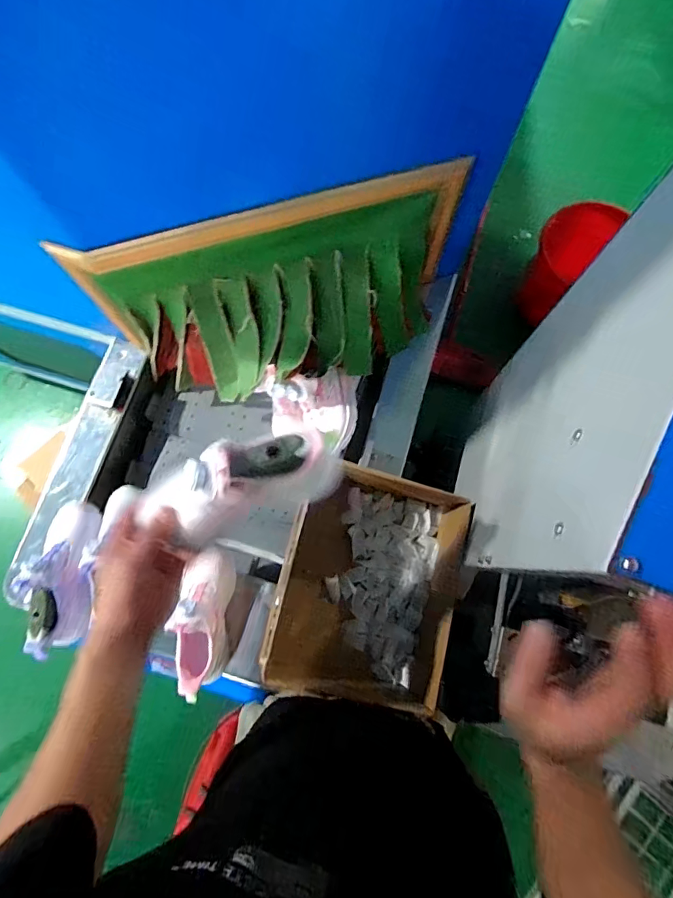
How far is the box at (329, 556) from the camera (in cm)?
73.7
